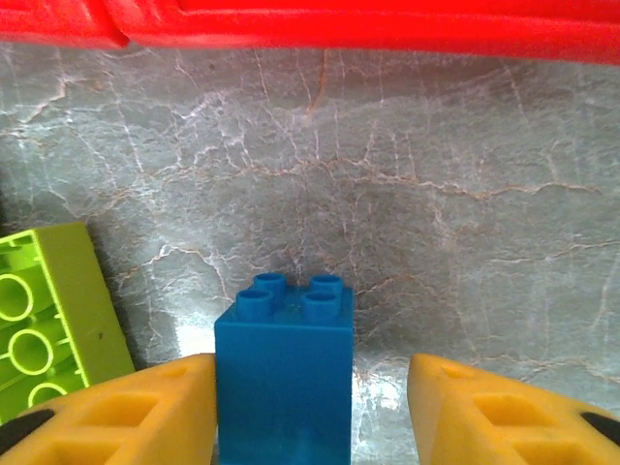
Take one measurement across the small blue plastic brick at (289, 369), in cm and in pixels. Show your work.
Real size ~ 3.1 cm
Endpoints: (217, 369), (352, 369)
Size in pixels = 352 - 217 = 135 px
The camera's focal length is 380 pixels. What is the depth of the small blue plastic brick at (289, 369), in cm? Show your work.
Depth = focal length * real size / size in pixels = 380 * 3.1 / 135 = 8.7 cm
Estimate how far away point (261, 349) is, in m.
0.085
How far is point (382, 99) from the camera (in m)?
0.106
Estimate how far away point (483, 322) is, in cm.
11.0
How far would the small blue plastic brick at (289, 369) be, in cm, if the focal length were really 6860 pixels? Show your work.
Depth = focal length * real size / size in pixels = 6860 * 3.1 / 135 = 157.5 cm
